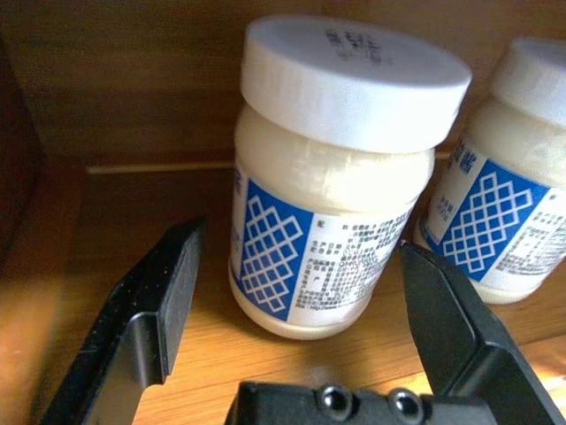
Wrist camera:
In camera coordinates, the point at (28, 407) has a depth of 11 centimetres.
The distance between the lens and the point at (339, 323) is 13 centimetres.
Of the point at (348, 105) and the point at (279, 244), the one in front from the camera's view is the point at (348, 105).
Between the point at (348, 303) and the point at (44, 263), the one lying at greater depth is the point at (44, 263).
The depth of the point at (322, 102) is 8 centimetres.
The point at (339, 323) and the point at (279, 244) are 5 centimetres apart.
